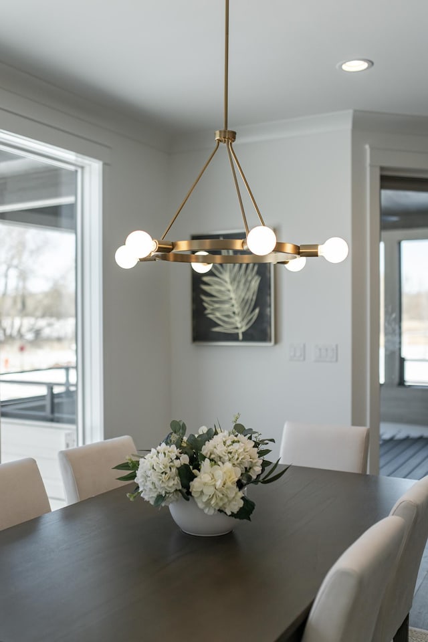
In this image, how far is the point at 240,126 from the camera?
398 centimetres

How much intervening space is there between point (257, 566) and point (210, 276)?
2.68m

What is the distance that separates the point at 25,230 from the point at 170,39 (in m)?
1.23

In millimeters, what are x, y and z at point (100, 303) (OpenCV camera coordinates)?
(-660, -103, 3652)

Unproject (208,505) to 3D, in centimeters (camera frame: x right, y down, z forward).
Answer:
(-2, 52, 176)

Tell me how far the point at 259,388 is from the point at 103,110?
1937 mm

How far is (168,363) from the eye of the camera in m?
4.31

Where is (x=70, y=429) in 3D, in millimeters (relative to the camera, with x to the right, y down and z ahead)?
(-826, 626, 3615)

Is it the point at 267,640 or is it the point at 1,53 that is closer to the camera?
the point at 267,640

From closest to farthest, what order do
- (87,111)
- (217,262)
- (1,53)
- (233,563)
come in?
1. (233,563)
2. (217,262)
3. (1,53)
4. (87,111)

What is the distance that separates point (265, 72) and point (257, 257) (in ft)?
4.24

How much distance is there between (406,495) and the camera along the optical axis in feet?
5.82

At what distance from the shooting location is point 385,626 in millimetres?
1771

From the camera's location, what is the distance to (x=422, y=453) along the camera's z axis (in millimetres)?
4035

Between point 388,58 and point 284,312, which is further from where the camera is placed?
point 284,312

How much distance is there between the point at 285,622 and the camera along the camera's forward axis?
1350 millimetres

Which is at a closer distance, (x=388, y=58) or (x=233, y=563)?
(x=233, y=563)

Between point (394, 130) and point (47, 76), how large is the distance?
208 centimetres

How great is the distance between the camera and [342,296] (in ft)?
12.4

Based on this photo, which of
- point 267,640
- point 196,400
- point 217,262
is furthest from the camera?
point 196,400

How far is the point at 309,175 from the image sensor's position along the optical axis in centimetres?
388

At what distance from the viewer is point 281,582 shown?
1550 millimetres

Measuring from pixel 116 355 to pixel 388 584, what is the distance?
2.35 meters
